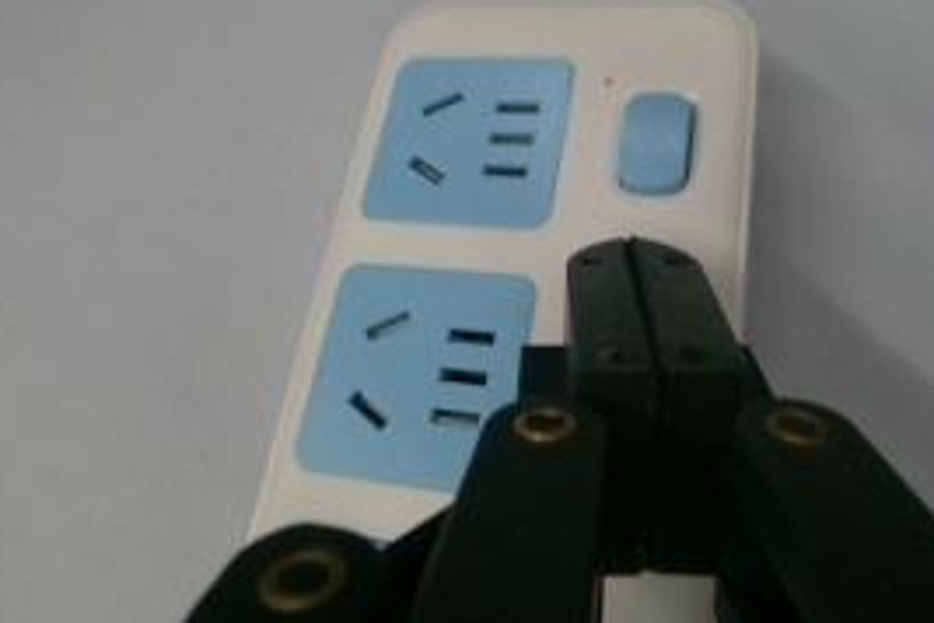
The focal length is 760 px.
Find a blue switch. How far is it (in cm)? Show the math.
Position in the image: (659, 141)
Opposite edges: (619, 139), (692, 147)
Span in pixels = sqrt((692 - 619)**2 + (147 - 139)**2) = 73 px
Real span ~ 1.2 cm
Depth = focal length * real span / span in pixels = 760 * 1.2 / 73 = 12.5 cm
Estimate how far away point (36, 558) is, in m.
0.152
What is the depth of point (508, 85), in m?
0.137
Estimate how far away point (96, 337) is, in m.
0.170
